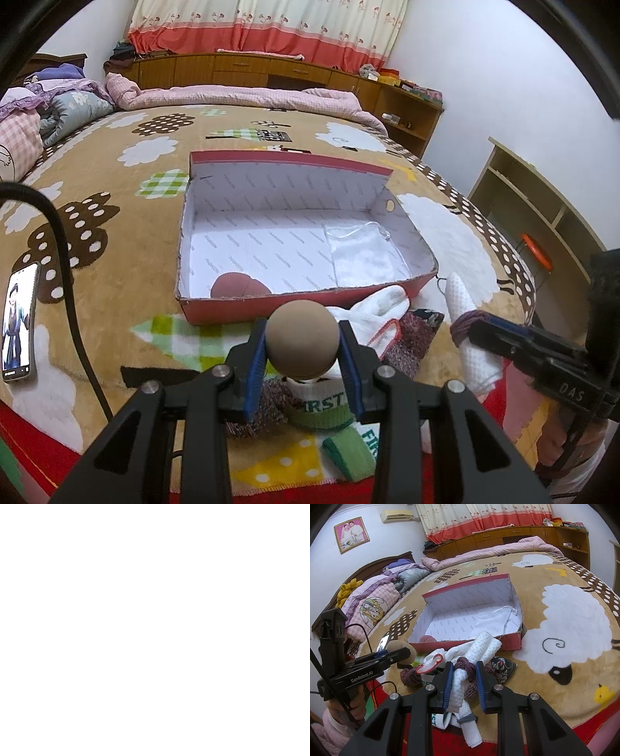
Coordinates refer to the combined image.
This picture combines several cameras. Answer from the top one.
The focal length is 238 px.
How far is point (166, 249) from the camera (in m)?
0.246
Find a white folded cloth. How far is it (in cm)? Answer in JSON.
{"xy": [367, 256], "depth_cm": 29.7}
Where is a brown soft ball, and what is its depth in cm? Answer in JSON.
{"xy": [303, 339], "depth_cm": 9.5}
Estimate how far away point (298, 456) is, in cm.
15.2
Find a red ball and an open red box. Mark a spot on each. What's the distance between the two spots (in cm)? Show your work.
Red ball: at (238, 287), depth ≈ 19.8 cm
Open red box: at (271, 242), depth ≈ 28.5 cm
Offset in the image plane ≈ 5.0 cm
Depth offset = 28.5 - 19.8 = 8.7 cm
Distance = √(offset in the image plane² + depth offset²) = √(5.0² + 8.7²) = 10.0 cm
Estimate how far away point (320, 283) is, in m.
0.262
